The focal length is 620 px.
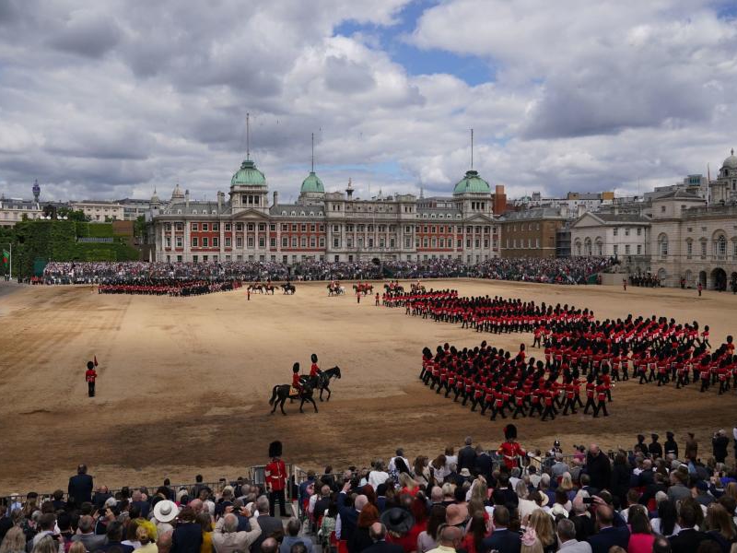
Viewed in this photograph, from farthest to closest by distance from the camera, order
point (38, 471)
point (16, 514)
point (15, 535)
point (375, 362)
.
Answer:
point (375, 362) → point (38, 471) → point (16, 514) → point (15, 535)

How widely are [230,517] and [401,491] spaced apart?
226 cm

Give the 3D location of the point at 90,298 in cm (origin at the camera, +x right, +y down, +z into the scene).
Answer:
(-2462, 193, 5513)

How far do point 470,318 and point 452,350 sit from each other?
50.0 ft

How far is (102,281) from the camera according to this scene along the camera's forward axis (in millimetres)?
72349

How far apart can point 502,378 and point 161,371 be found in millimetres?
13133

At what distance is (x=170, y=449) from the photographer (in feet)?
48.7

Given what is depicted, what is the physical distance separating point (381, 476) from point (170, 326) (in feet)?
95.2

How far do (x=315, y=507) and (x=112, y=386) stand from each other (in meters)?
14.8

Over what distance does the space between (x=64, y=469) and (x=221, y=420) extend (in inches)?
178

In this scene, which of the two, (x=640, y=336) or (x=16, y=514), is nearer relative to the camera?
(x=16, y=514)

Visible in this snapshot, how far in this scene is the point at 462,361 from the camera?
65.2 ft

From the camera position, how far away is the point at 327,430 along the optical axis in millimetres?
16361

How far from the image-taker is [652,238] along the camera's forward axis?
228 ft

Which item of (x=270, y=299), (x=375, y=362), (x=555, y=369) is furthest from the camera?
(x=270, y=299)

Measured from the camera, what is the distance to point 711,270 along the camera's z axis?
62263 millimetres

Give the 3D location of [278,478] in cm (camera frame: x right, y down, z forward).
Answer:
(-155, 349, 1068)

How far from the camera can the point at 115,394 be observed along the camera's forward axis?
20.2 metres

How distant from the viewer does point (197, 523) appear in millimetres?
7186

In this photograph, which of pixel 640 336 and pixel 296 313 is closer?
pixel 640 336

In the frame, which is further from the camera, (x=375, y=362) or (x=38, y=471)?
(x=375, y=362)

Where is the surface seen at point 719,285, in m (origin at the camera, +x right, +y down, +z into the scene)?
(35.54, 0.90, 62.07)

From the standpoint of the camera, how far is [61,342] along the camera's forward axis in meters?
30.6
